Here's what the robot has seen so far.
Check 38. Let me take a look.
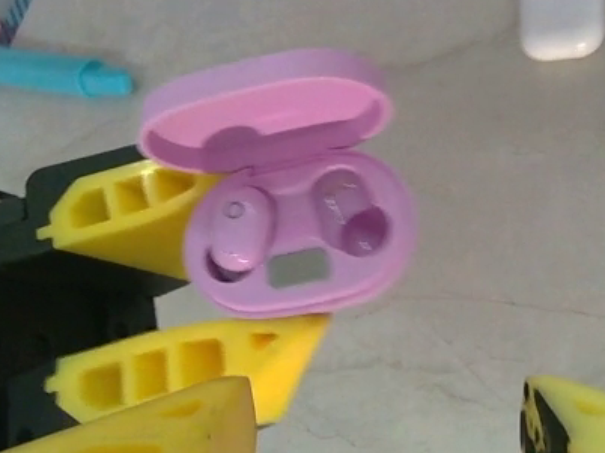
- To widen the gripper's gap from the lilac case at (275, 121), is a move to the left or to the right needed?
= right
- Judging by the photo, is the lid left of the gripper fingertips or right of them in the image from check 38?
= left
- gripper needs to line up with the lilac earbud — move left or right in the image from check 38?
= left
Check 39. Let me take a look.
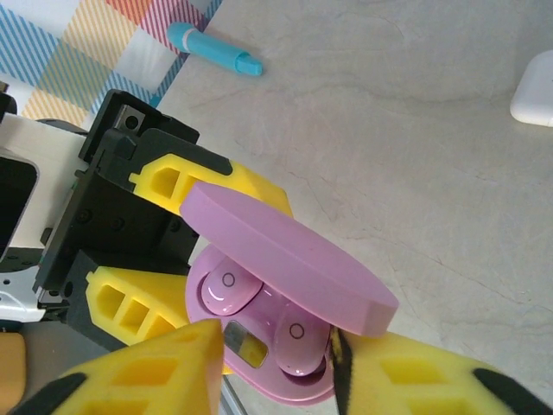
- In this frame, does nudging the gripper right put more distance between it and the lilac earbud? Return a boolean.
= True
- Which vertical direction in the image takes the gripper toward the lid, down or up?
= up
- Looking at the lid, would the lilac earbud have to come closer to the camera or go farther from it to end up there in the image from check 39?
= closer
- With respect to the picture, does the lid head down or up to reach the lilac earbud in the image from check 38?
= down
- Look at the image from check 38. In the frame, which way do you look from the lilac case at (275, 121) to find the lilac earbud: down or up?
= down
